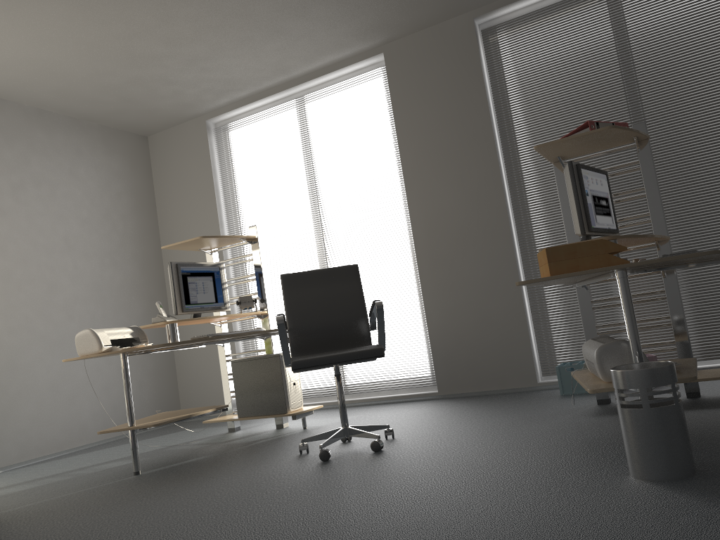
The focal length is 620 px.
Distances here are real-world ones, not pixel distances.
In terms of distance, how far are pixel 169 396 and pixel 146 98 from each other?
2869mm

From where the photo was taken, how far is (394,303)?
541 cm

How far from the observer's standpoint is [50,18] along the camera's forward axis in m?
4.16

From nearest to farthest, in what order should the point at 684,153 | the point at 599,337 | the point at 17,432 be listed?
1. the point at 599,337
2. the point at 684,153
3. the point at 17,432

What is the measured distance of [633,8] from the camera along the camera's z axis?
443cm

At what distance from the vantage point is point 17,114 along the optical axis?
209 inches

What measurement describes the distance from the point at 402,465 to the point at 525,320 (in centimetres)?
219

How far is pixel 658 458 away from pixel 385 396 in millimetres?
3348

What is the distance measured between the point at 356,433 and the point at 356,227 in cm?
255

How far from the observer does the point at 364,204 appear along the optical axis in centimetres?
556

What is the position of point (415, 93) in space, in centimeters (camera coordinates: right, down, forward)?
(46, -145, 515)

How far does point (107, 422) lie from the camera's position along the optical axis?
18.2ft

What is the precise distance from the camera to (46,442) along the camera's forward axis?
5.00 meters

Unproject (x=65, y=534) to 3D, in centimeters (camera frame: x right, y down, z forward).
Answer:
(-120, 107, 254)

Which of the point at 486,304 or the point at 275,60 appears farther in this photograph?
the point at 275,60

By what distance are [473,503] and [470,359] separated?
2.82 m

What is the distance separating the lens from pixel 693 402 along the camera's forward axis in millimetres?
3277

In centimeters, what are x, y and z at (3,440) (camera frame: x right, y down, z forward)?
(-269, 129, 472)

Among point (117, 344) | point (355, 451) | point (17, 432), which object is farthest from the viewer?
point (17, 432)

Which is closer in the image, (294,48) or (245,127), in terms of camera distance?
(294,48)

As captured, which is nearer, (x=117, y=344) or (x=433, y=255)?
(x=117, y=344)

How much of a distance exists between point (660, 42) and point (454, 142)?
5.20ft

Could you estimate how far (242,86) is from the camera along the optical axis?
5.69 meters
